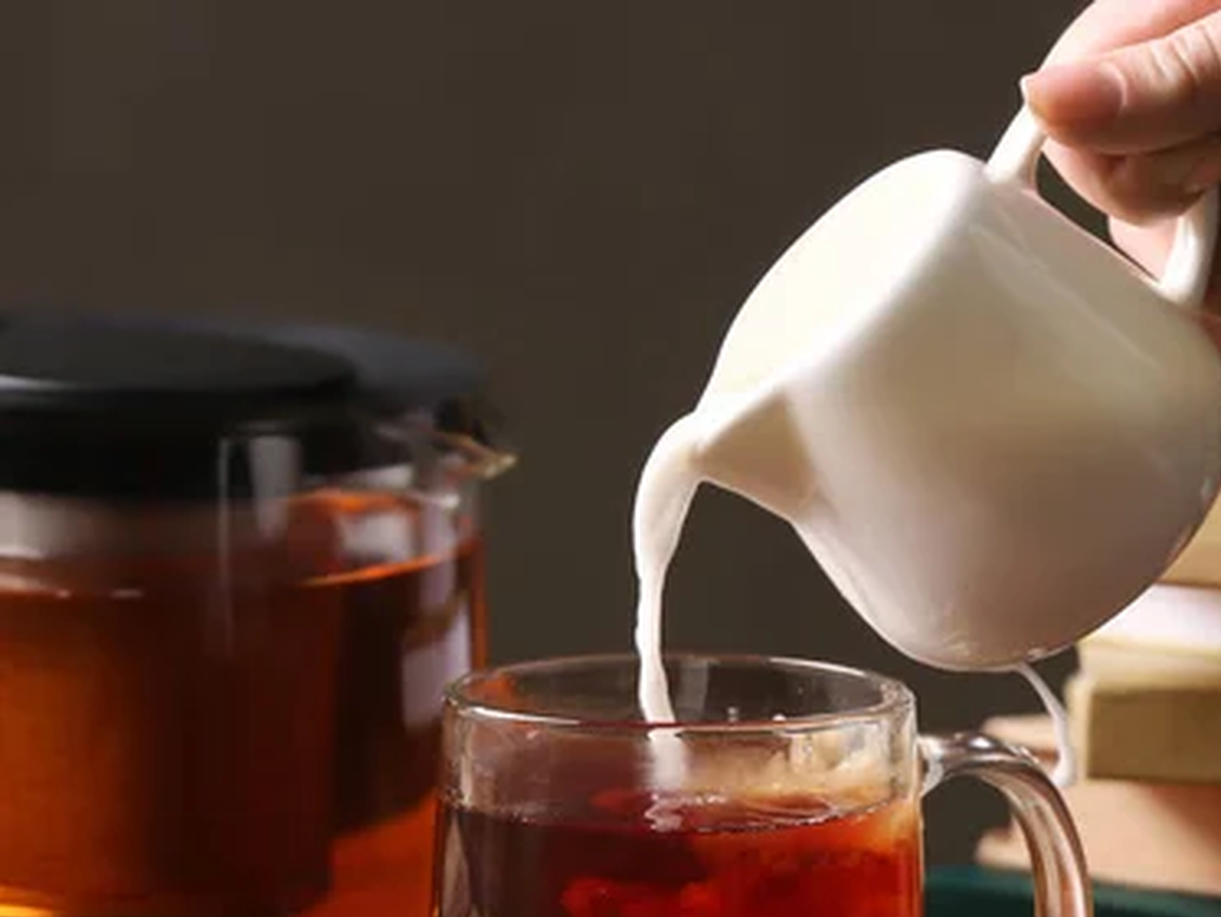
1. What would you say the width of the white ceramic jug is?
79 millimeters
